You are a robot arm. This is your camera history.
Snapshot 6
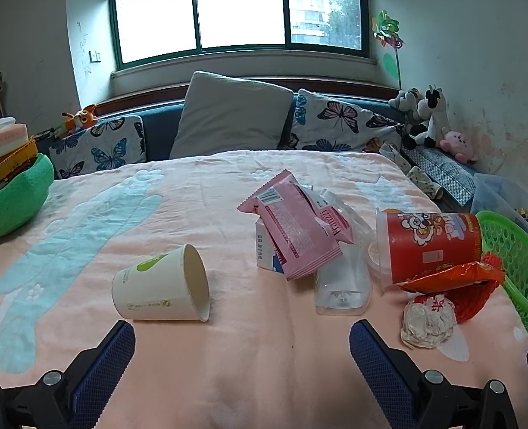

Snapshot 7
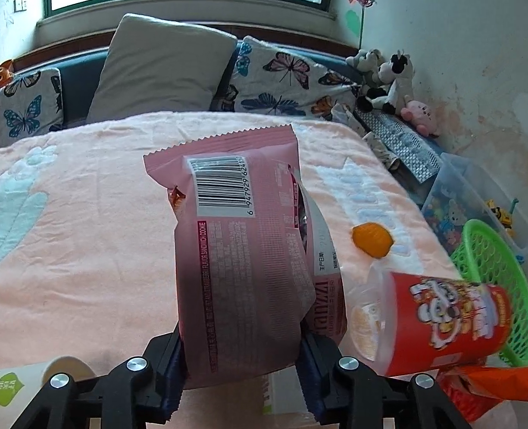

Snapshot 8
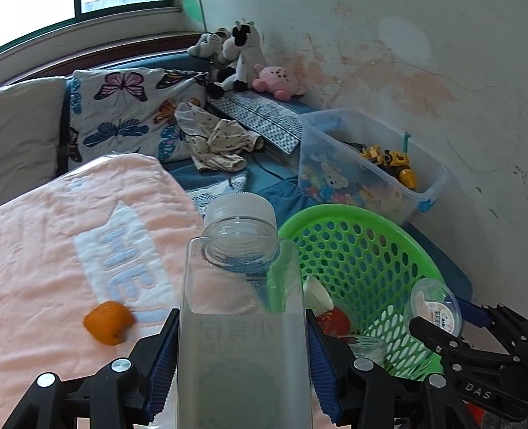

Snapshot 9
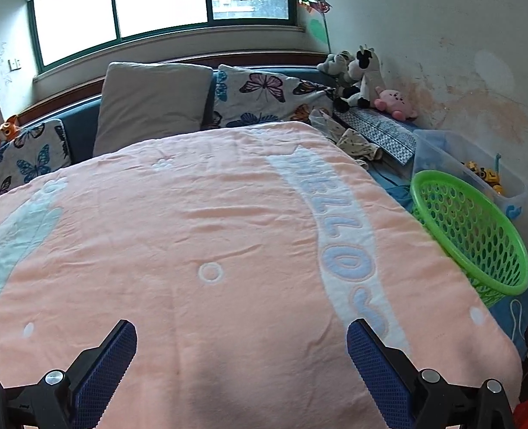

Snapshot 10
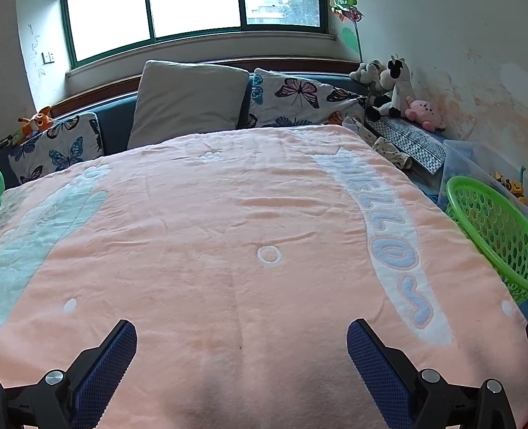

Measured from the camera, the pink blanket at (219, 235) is twenty-nine centimetres away.
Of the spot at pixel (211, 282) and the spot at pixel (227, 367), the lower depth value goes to the spot at pixel (227, 367).
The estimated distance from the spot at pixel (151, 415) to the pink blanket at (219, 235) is twenty centimetres.
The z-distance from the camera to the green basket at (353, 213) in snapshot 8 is thirty-six centimetres.
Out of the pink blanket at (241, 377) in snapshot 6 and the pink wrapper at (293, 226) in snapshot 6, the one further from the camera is the pink wrapper.
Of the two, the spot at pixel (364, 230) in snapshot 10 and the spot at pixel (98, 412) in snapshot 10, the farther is the spot at pixel (364, 230) in snapshot 10.
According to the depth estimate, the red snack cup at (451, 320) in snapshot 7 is twelve centimetres from the camera.
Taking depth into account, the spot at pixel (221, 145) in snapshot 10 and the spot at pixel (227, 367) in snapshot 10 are forty-three centimetres apart.
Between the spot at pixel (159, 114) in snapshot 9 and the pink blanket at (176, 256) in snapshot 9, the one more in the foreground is the pink blanket at (176, 256) in snapshot 9.
